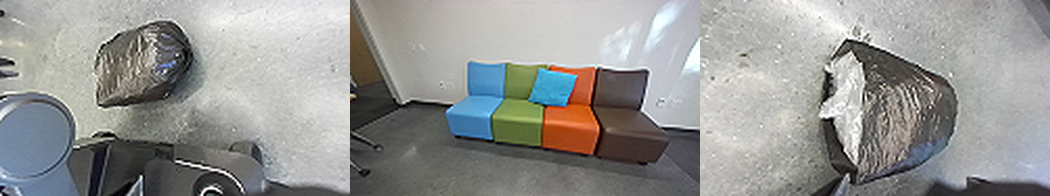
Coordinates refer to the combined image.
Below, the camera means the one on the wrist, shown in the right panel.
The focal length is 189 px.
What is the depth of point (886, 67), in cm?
41.6
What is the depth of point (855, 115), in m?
0.36
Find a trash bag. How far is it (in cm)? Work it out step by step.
Location: (909, 115)
Opposite edges: (880, 177), (895, 55)
Apparent size = √((895 - 880)² + (177 - 55)²) = 123 px
True size ≈ 27.3 cm
Depth = focal length · true size / apparent size = 189 · 27.3 / 123 = 41.9 cm
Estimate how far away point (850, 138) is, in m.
0.36
